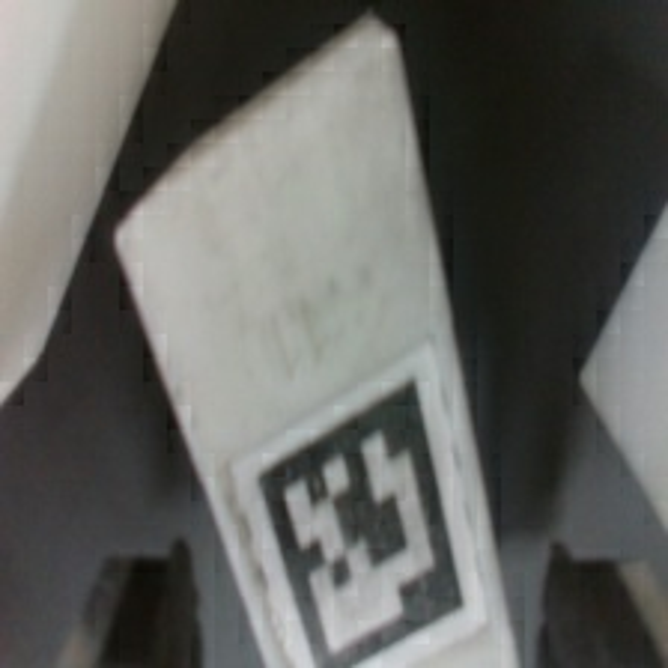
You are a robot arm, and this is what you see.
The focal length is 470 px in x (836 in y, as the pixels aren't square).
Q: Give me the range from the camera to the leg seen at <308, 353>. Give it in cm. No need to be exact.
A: Approx. 5 cm
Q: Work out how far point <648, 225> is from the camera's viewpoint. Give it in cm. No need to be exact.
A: Approx. 8 cm
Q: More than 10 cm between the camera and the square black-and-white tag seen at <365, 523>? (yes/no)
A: No
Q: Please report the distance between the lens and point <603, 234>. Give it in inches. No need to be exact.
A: Approx. 3 in
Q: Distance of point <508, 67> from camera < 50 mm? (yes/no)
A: No
